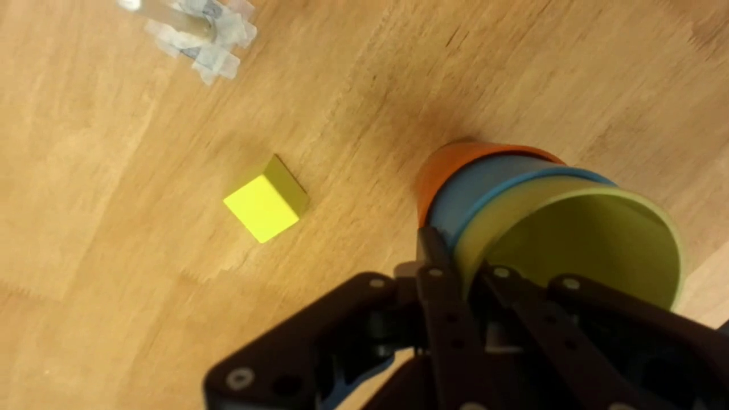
If I want a cropped picture showing the yellow cup @ column 592, row 244 without the small yellow cube @ column 261, row 208, should I cut from the left or right side?
A. right B. left
B.
Which side of the frame should the arm head for if it wants to avoid the blue cup @ column 484, row 173: right or left?
A. left B. right
A.
Which has fewer pixel columns between it and the image's left edge: the orange cup @ column 441, row 170 or the yellow cup @ column 592, row 244?
A. the yellow cup B. the orange cup
B.
If the robot must leave behind whichever item appears nearer the bottom of the photo, which of the orange cup @ column 441, row 170 or the yellow cup @ column 592, row 244 does it take?
A. the orange cup B. the yellow cup
A.
